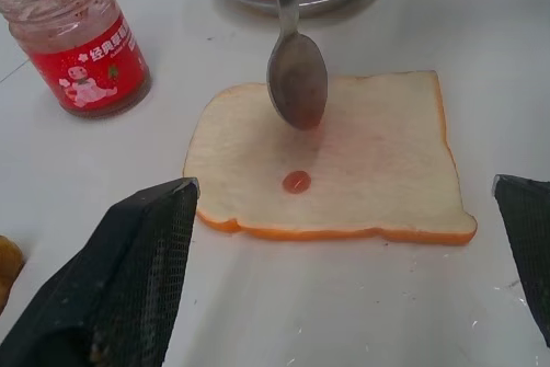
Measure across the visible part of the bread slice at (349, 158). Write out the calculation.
Real size ≈ 13.2 cm
Endpoints: (185, 158), (453, 158)
Size in the image = 453 − 185 = 268 px
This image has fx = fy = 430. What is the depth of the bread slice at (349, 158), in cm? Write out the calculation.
Distance = focal length × real size / size in the image = 430 × 13.2 / 268 = 21.2 cm
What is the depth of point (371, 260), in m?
0.19
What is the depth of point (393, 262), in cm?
18.4
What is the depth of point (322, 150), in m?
0.22
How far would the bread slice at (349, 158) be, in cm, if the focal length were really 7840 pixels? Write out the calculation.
Distance = focal length × real size / size in the image = 7840 × 13.2 / 268 = 386.1 cm
